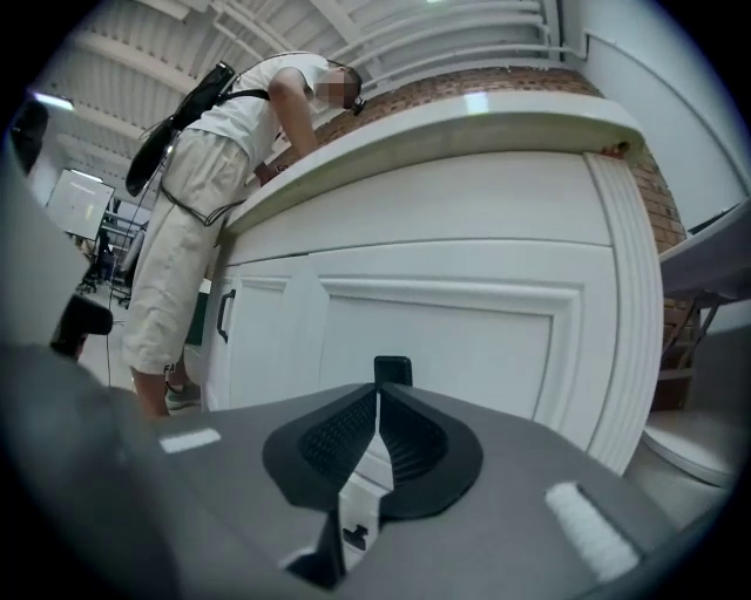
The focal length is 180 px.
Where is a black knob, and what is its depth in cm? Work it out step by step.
Pixel: (392, 369)
Opposite edges: (374, 370), (411, 370)
Size in pixels = 411 - 374 = 37 px
True size ≈ 2.7 cm
Depth = focal length × true size / size in pixels = 180 × 2.7 / 37 = 13.1 cm
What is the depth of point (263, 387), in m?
0.225
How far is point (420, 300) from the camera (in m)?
0.126
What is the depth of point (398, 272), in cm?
13.8
